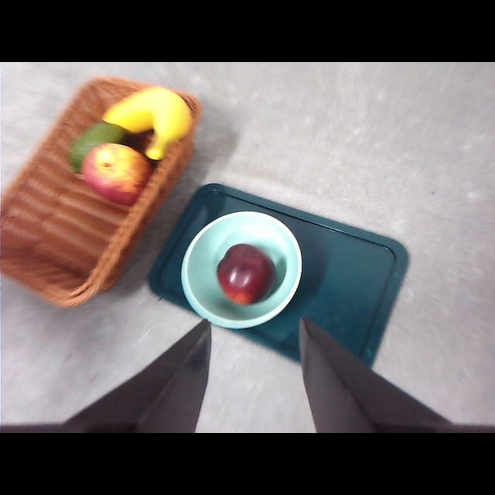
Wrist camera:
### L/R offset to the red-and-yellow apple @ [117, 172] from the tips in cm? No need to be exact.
For the red-and-yellow apple @ [117, 172]: 16 cm to the left.

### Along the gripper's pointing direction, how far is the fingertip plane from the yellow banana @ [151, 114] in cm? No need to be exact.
Still 35 cm.

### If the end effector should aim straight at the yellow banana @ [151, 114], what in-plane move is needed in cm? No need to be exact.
You'd go 12 cm to the left and 7 cm up.

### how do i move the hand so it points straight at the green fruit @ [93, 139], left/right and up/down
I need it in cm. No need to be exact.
It needs 20 cm to the left and 4 cm up.

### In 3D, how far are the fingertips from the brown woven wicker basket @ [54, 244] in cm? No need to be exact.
approx 43 cm

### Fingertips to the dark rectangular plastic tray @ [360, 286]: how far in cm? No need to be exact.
Estimated at 27 cm.

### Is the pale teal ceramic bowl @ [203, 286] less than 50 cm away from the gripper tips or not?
yes

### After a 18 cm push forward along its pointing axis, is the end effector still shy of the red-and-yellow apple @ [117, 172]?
yes

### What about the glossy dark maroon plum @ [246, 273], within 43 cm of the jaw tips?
yes

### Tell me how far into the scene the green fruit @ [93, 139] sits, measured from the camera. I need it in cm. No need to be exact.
The depth is 43 cm.

